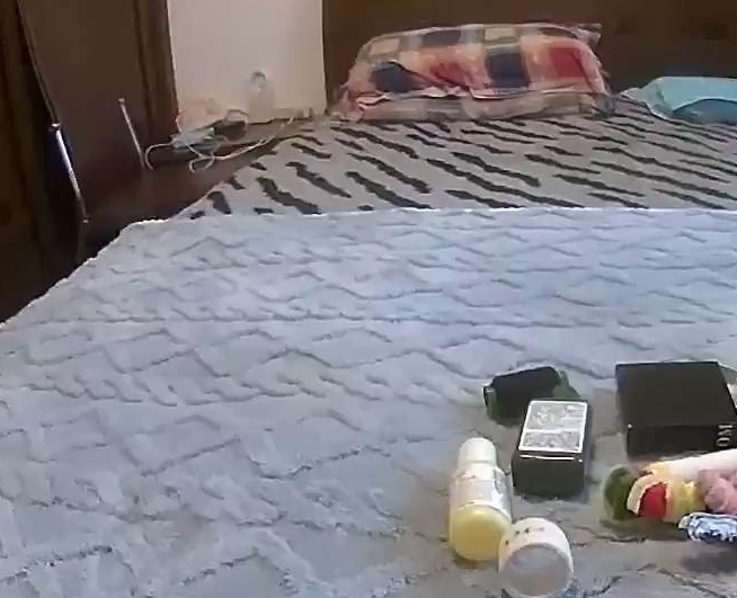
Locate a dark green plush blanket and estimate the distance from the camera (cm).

no dark green plush blanket in this image

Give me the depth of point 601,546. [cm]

31.1 centimetres

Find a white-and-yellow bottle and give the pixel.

477,499

